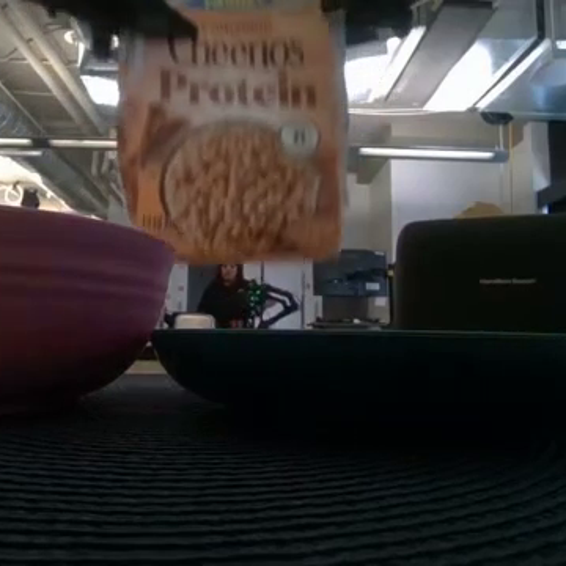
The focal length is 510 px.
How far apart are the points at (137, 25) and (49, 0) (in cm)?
8.2
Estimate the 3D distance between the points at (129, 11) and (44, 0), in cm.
7.8
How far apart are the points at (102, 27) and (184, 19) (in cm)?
10.0
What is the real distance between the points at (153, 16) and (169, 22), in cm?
1.7
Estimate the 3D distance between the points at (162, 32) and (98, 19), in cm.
6.3
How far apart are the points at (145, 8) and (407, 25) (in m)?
0.30
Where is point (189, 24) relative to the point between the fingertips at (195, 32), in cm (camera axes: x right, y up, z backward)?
-0.5, 0.3, 1.0
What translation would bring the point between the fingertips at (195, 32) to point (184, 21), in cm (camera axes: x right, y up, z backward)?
-1.0, 0.5, 1.4
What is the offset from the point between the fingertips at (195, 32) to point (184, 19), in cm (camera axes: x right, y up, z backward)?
-1.0, 0.6, 1.4
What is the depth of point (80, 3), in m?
0.48
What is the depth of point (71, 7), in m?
0.49
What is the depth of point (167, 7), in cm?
51.9
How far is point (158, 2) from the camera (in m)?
0.52
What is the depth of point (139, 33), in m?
0.53
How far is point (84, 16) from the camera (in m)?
0.50
